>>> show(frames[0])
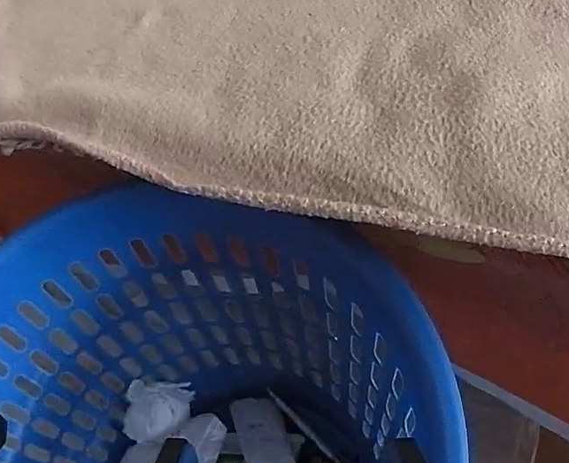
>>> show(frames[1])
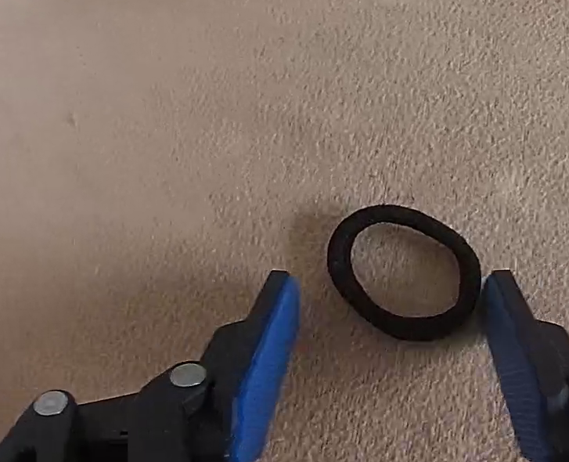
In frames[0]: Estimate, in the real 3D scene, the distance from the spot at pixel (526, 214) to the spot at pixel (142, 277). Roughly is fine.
208 millimeters
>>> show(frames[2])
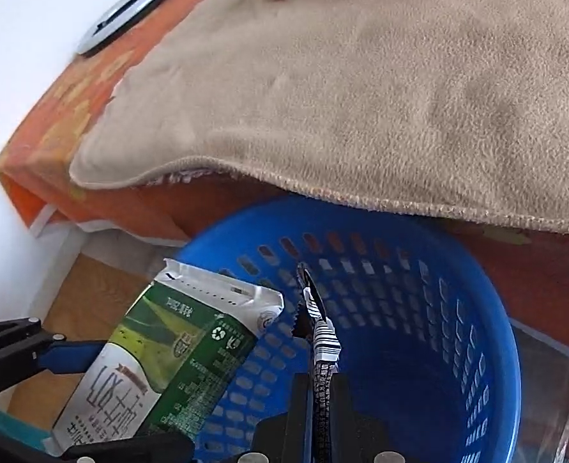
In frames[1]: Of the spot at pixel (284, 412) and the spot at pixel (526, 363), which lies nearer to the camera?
the spot at pixel (526, 363)
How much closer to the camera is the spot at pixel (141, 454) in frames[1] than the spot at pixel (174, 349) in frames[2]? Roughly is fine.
99 millimeters
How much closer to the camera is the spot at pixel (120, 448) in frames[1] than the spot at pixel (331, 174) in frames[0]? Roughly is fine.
89 millimeters
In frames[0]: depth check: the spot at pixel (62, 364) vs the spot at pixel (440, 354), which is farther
the spot at pixel (62, 364)
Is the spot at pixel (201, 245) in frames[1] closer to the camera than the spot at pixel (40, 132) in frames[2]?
yes
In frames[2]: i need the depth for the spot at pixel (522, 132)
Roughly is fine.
142 millimeters
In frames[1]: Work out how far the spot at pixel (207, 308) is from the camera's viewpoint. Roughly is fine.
143 millimeters
